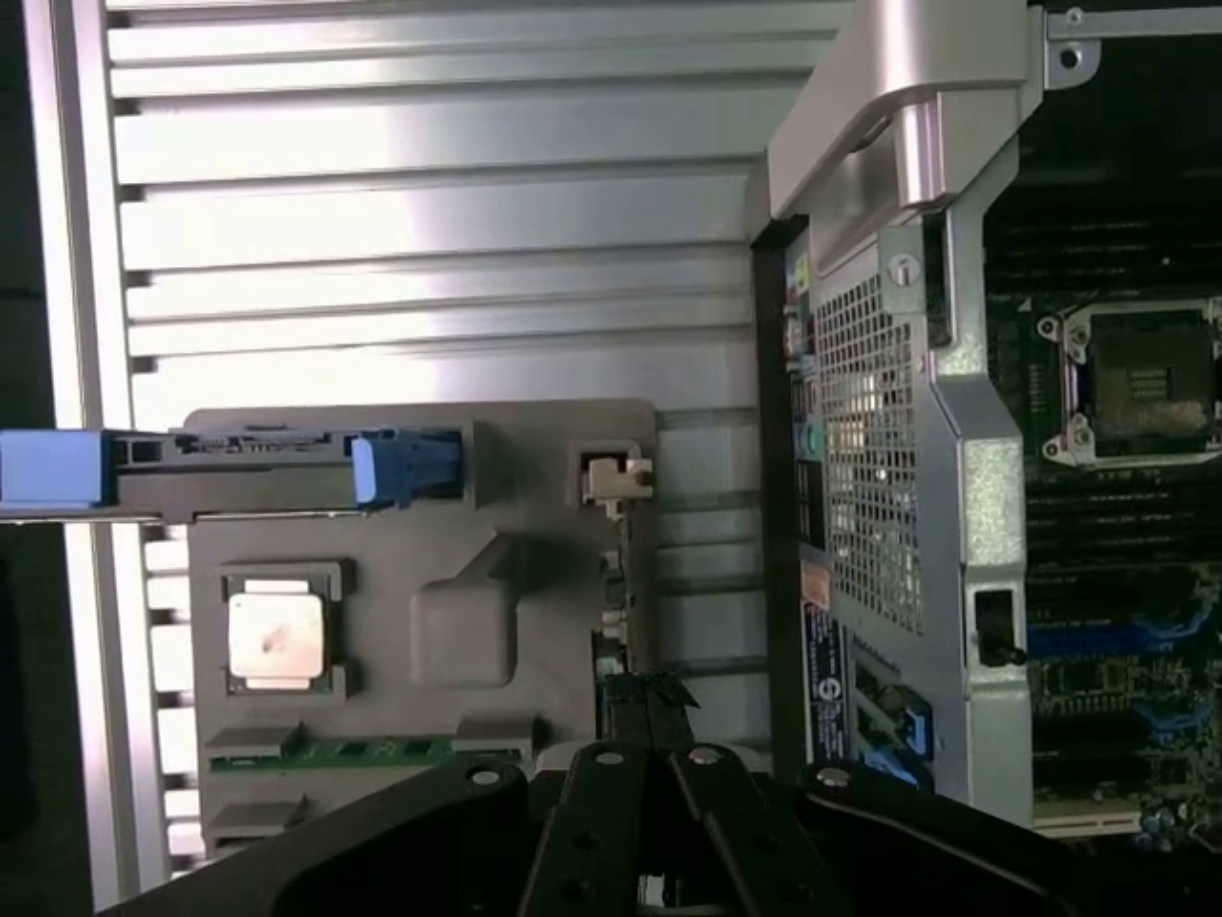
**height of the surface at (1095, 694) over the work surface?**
About 0.7 inches

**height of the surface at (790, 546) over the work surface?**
About 0.6 inches

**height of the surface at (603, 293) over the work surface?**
About 0.0 inches

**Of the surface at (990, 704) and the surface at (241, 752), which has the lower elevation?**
The surface at (241, 752)

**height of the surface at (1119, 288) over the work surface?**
About 0.8 inches

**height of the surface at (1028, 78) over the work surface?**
About 6.5 inches

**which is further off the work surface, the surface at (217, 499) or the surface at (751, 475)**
The surface at (217, 499)

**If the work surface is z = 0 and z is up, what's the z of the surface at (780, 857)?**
About 11.0 inches

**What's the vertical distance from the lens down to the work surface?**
About 14.1 inches

